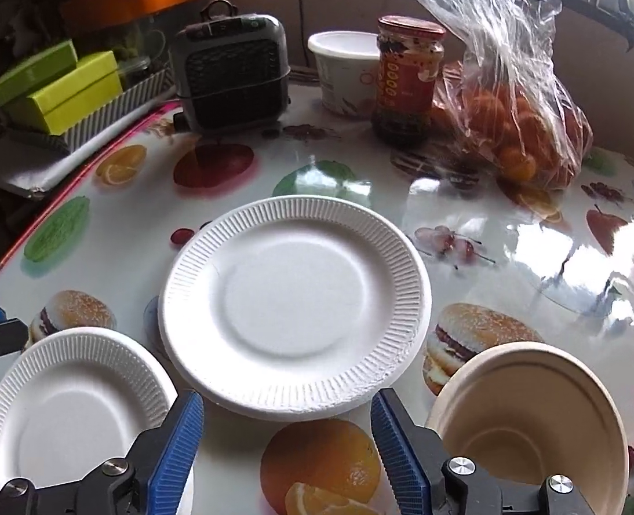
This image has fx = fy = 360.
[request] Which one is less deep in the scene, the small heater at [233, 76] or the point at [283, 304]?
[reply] point at [283, 304]
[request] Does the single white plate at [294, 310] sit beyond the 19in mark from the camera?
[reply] no
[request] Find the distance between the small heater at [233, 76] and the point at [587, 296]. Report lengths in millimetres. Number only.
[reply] 387
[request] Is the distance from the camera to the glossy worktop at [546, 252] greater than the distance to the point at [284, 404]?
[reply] yes
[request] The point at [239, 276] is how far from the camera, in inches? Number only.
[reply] 9.8
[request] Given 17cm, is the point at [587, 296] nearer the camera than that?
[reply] no
